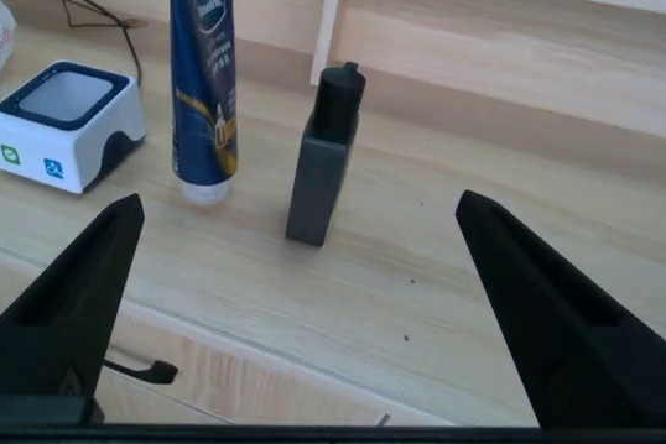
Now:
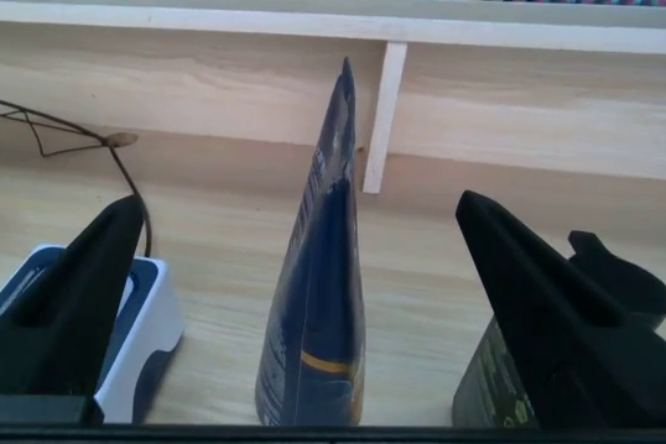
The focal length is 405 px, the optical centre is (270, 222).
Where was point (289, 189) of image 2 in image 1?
[252, 74]
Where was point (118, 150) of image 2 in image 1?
[129, 30]
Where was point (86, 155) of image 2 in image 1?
[103, 30]
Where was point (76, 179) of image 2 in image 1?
[93, 45]
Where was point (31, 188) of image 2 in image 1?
[58, 46]
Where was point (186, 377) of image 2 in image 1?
[141, 162]
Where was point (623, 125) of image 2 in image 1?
[530, 60]
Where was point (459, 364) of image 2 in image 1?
hidden
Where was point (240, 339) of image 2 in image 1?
hidden
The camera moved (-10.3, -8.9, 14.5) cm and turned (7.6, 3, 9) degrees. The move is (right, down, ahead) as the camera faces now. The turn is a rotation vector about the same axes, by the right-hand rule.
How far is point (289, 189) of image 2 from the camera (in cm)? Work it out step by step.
In image 1: (252, 74)
Lens distortion: small
Corrected for the turn = (252, 74) rotated by (-7.6, -3, -9) degrees = (214, 138)
Shift in x = 214 - 289 = -75 px
Pixels from centre = 214 - 270 = -56 px
Depth = (focal length * move right - pixels from centre * move ahead) / shift = (405 * (-10.3) - (-56) * 14.5) / (-75) = (-4171.5 - (-812)) / (-75) = -3359.5 / (-75) = 44.8 cm
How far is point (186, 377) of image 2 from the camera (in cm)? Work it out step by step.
In image 1: (141, 162)
Lens distortion: small
Corrected for the turn = (141, 162) rotated by (-7.6, -3, -9) degrees = (115, 238)
Shift in y = 238 - 377 = -139 px
Pixels from centre = 238 - 222 = 16 px
Depth = (focal length * move down - pixels from centre * move ahead) / shift = (405 * (-8.9) - 16 * 14.5) / (-139) = (-3604.5 - 232) / (-139) = -3836.5 / (-139) = 27.6 cm
